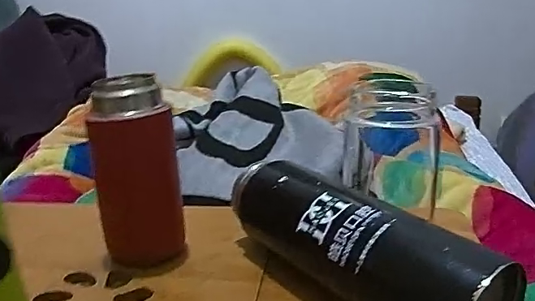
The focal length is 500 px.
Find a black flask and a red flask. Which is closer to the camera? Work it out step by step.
Black flask: pixel (380, 254), depth ≈ 24.1 cm
Red flask: pixel (136, 173), depth ≈ 32.6 cm
Comparison: 24.1 < 32.6
Answer: black flask
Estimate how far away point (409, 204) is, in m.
0.320
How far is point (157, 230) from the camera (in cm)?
34.5
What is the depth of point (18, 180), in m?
0.760
